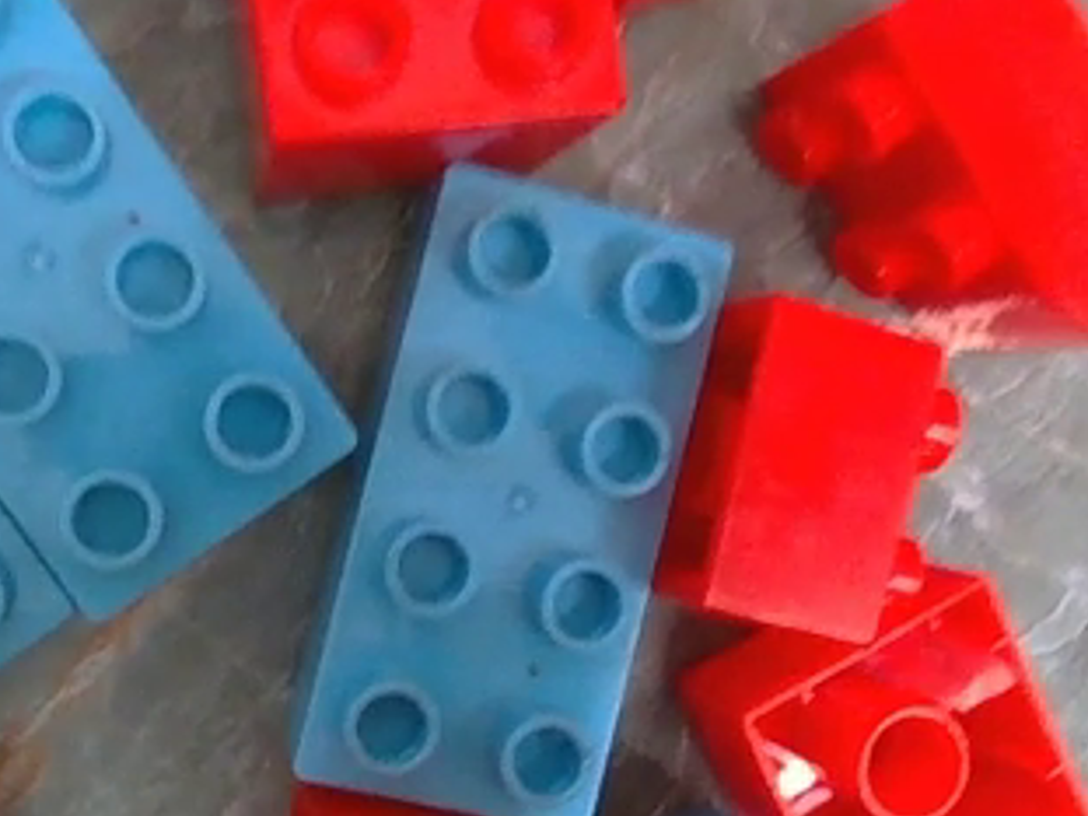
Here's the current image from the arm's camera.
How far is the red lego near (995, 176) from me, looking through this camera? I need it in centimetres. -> 13.7 centimetres
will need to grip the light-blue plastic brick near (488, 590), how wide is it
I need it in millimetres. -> 31 millimetres
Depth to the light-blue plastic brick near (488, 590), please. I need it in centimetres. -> 13.9 centimetres
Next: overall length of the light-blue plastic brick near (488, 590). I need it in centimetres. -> 6.3 centimetres
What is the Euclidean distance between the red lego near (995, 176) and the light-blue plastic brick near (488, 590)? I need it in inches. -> 2.6 inches
